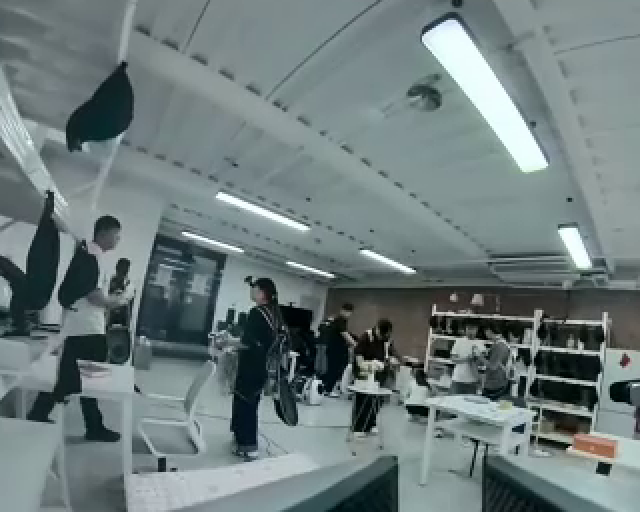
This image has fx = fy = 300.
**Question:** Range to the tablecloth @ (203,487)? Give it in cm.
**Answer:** 85.4 centimetres

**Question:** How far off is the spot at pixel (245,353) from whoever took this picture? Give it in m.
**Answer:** 2.530 metres

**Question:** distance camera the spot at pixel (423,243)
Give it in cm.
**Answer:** 437.4 centimetres

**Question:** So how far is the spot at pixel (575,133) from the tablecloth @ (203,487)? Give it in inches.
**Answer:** 102.8 inches

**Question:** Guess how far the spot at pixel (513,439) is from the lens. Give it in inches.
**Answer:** 65.4 inches

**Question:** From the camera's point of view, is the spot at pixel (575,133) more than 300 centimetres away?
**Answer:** No

